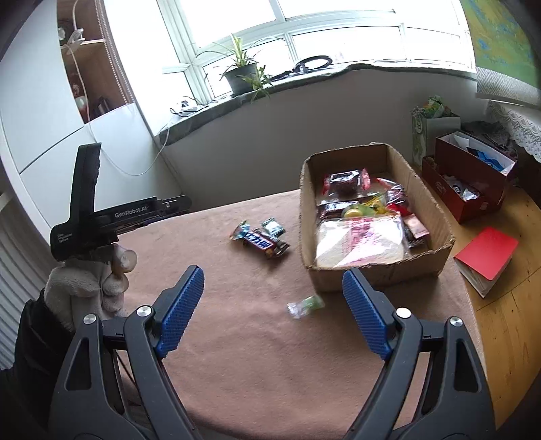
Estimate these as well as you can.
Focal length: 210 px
What distance separates the surface at 186,346 from the surface at 386,67?
37.6 inches
Compute the depth of the box at 382,272 in camera coordinates.
6.9 inches
I'm wondering how far the surface at 241,294 is from the box at 382,272.
7.2 inches
Please report the distance between the lens and the chocolate bar at 265,242.
12.2 inches
Judge whether the surface at 186,293 lies more than 4.8 inches away from the camera.
nope
Estimate the true distance between the chocolate bar at 265,242 and the surface at 165,317.
9.6 inches
